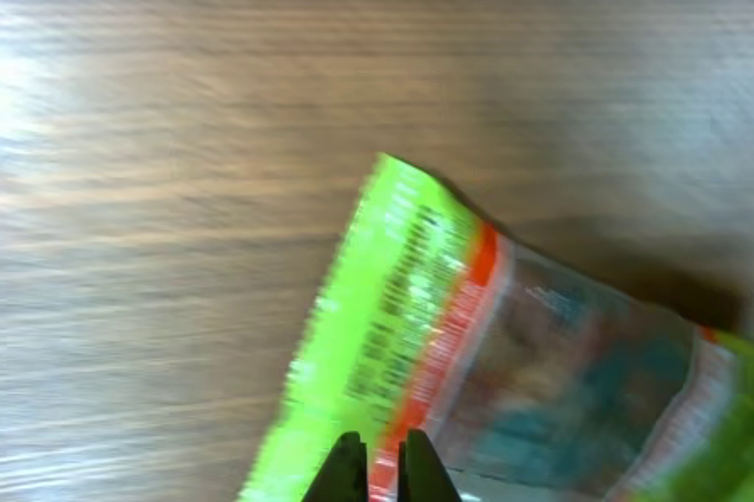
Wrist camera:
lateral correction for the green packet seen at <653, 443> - Right
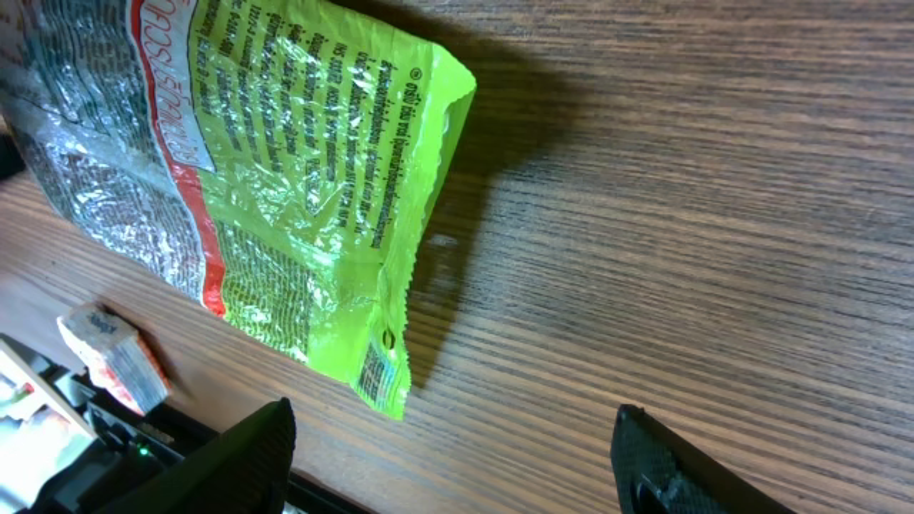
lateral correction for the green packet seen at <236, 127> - Left
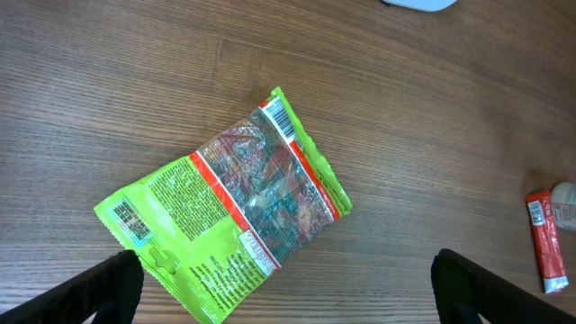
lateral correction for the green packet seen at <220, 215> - Left
